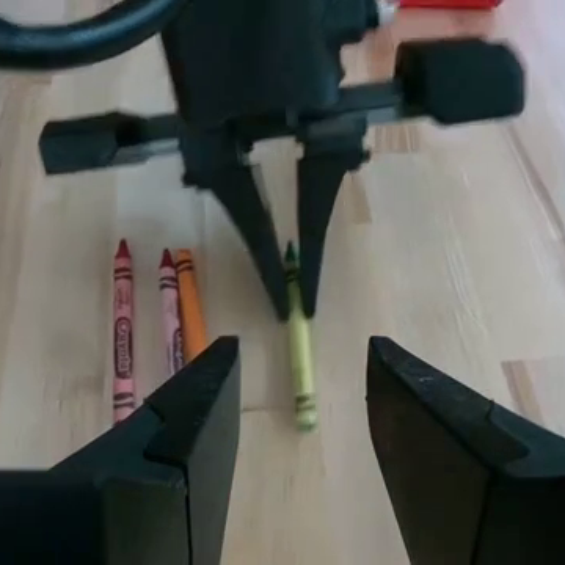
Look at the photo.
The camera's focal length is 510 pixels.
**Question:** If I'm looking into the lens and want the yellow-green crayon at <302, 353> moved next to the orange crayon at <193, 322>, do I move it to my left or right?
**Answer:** right

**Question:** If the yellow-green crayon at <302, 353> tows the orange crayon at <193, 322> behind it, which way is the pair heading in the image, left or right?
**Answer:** right

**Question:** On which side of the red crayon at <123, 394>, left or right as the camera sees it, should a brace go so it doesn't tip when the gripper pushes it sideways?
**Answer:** left

